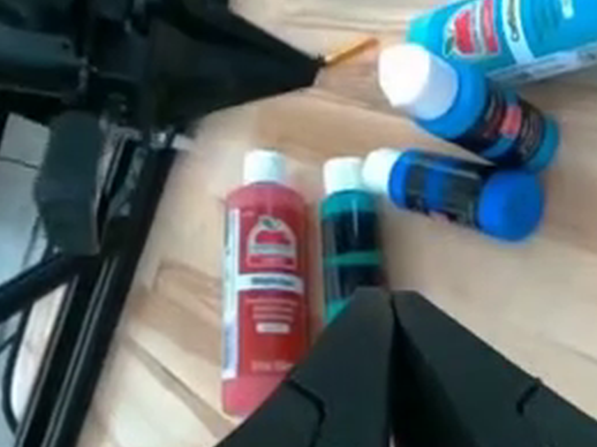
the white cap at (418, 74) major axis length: 3.6 cm
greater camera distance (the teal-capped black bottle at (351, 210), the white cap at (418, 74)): The teal-capped black bottle
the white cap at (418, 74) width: 2.4 cm
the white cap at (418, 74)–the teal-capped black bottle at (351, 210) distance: 12.9 cm
